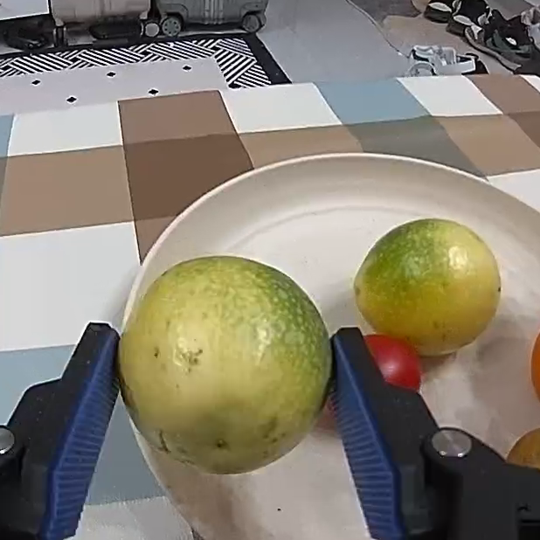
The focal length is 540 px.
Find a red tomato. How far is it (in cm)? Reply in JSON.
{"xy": [395, 358], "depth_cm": 15.6}
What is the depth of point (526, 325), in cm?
19.6
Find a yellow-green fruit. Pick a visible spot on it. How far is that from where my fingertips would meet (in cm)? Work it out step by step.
Where the fingertips would meet: at (223, 339), depth ≈ 13.1 cm
Yellow-green fruit: at (225, 346), depth ≈ 9.9 cm
Ahead = object depth − fingertip depth = 9.9 − 13.1 = -3.2 cm
Right of the fingertips ≈ 0.1 cm
Down from the fingertips ≈ -0.7 cm
Distance = √(ahead² + right² + down²) = √((-3.2)² + 0.1² + (-0.7)²) = 3.3 cm
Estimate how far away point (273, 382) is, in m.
0.098
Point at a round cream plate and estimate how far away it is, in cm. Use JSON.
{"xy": [288, 523], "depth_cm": 13.9}
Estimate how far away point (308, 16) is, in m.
1.780
